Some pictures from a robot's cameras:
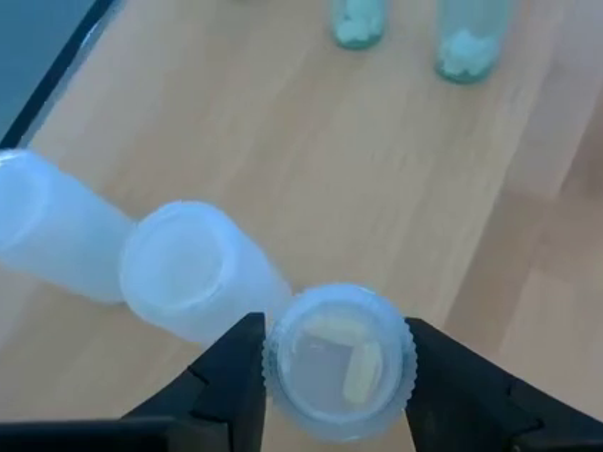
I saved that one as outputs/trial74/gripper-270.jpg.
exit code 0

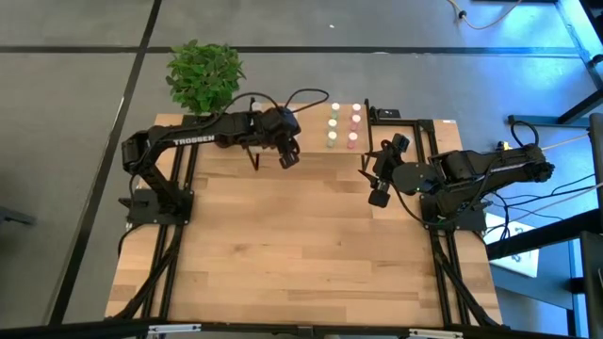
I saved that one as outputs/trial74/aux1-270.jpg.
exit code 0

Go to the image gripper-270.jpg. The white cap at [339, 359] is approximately 31 millimeters in width.
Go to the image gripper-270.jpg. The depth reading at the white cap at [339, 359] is 94 millimeters.
